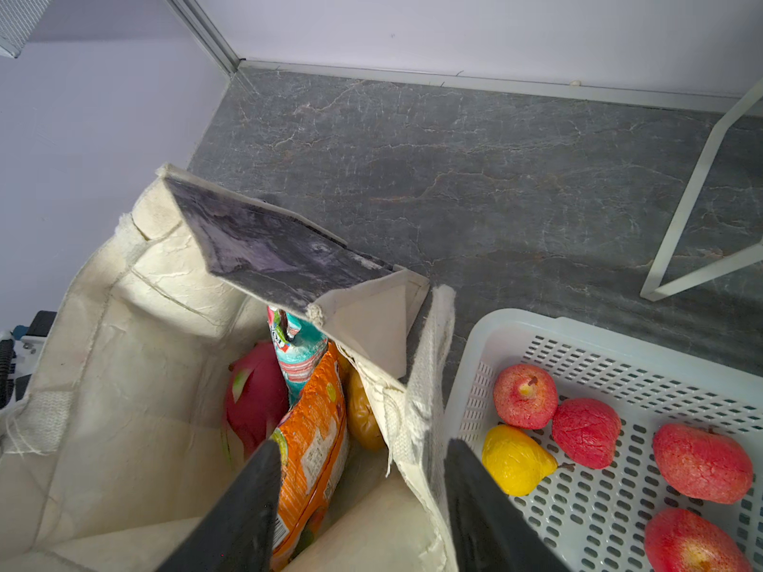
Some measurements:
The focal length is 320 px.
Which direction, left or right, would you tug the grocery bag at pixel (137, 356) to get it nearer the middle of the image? right
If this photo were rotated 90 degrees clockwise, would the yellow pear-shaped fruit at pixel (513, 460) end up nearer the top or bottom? bottom
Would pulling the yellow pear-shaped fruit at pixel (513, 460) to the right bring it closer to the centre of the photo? no
